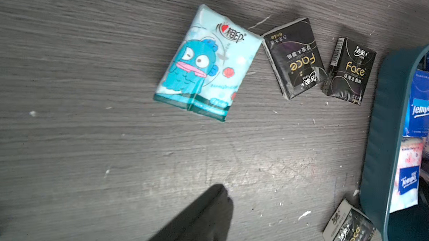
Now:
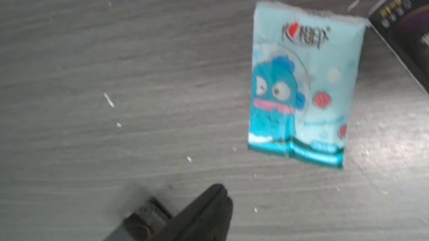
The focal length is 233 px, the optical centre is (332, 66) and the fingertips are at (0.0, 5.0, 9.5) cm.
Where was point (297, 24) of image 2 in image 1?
[228, 25]
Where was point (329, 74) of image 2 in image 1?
[238, 59]
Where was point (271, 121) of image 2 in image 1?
[186, 80]
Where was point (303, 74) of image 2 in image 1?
[221, 54]
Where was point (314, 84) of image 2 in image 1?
[227, 62]
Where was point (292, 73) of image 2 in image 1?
[214, 52]
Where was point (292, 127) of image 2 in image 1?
[199, 87]
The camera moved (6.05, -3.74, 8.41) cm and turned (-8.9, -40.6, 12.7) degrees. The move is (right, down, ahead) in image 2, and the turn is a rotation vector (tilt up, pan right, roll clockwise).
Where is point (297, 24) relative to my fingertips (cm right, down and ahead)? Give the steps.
In image 1: (228, 25)
Lens distortion: small
Without the rotation = (228, 25) rotated by (8.9, 40.6, -12.7) degrees = (389, -6)
Parallax in x = 389 − 297 = 92 px
Pixels from centre = 389 − 332 = 57 px
Depth = (focal length × move right − pixels from centre × move ahead) ÷ parallax = (233 × 6.05 − 57 × 8.41) ÷ 92 = (1409.65 − 479.37) ÷ 92 = 930.28 ÷ 92 = 10.1 cm
Right of the camera = (x − centre x) × depth ÷ focal length = (297 − 332) × 10.1 ÷ 233 = -1.5 cm
Down from the camera = (y − centre y) × depth ÷ focal length = (24 − 66) × 10.1 ÷ 233 = -1.8 cm
From the fingertips = (right, down, depth) − fingertips = (-1.5, -1.8, 10.1) − (0.0, 5.0, 9.5) = (-1.5, -6.8, 0.6) cm
Between the fingers? no
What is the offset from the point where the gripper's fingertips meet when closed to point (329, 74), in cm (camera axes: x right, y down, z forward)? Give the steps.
In image 1: (238, 59)
Lens distortion: small
Without the rotation = (238, 59) rotated by (8.9, 40.6, -12.7) degrees = (406, 24)
Parallax in x = 406 − 329 = 77 px
Pixels from centre = 406 − 332 = 74 px
Depth = (focal length × move right − pixels from centre × move ahead) ÷ parallax = (233 × 6.05 − 74 × 8.41) ÷ 77 = (1409.65 − 622.34) ÷ 77 = 787.31 ÷ 77 = 10.2 cm
Right of the camera = (x − centre x) × depth ÷ focal length = (329 − 332) × 10.2 ÷ 233 = -0.1 cm
Down from the camera = (y − centre y) × depth ÷ focal length = (74 − 66) × 10.2 ÷ 233 = 0.4 cm
From the fingertips = (right, down, depth) − fingertips = (-0.1, 0.4, 10.2) − (0.0, 5.0, 9.5) = (-0.1, -4.6, 0.7) cm
Between the fingers? no
